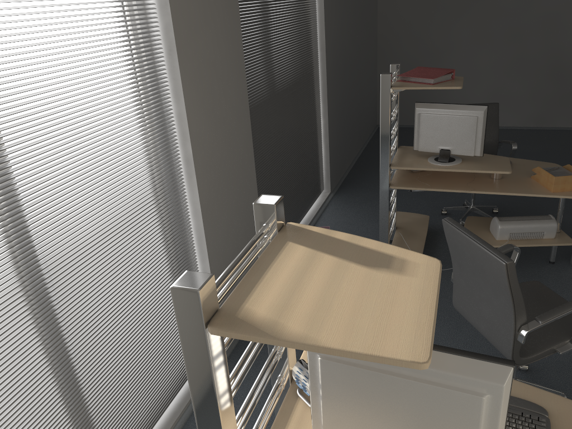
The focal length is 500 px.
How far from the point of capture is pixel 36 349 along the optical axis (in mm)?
1832

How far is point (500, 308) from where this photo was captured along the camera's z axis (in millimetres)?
2267

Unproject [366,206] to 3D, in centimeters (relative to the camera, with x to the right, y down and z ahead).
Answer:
(85, -9, 527)

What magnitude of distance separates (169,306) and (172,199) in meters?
0.58

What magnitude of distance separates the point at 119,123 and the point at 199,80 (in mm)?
630

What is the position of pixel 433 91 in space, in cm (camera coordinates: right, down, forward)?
(231, -191, 774)

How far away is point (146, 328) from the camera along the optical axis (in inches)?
97.7

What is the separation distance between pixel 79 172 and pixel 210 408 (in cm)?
121

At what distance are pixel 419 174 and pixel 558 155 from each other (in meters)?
3.39

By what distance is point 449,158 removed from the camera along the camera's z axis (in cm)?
368

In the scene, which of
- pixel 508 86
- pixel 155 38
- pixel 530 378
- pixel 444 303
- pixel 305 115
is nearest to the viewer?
pixel 155 38

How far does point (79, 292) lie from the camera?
79.9 inches

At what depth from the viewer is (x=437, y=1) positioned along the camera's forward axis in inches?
284

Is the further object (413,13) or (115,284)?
(413,13)

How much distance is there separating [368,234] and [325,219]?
56 centimetres

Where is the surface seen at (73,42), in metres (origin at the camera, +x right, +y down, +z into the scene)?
(-0.88, -0.71, 2.04)

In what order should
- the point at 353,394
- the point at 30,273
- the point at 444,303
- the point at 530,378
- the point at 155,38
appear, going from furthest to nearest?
1. the point at 444,303
2. the point at 530,378
3. the point at 155,38
4. the point at 30,273
5. the point at 353,394

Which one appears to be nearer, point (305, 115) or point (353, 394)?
point (353, 394)

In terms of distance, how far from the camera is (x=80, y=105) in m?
1.94

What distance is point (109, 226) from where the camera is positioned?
2171 mm

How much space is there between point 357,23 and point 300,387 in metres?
5.57

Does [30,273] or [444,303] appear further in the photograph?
[444,303]

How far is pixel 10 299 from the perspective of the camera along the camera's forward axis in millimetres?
1710
